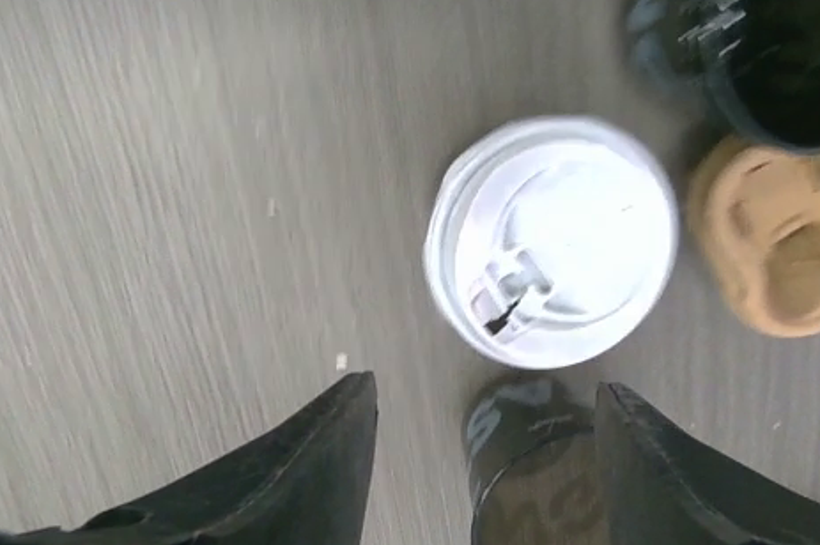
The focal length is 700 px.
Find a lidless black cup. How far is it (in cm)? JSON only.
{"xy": [794, 20], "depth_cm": 28.7}
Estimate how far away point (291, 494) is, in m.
0.090
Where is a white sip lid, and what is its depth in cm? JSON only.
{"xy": [553, 225], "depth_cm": 23.6}
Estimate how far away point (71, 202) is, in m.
0.285
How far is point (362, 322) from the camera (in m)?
0.333
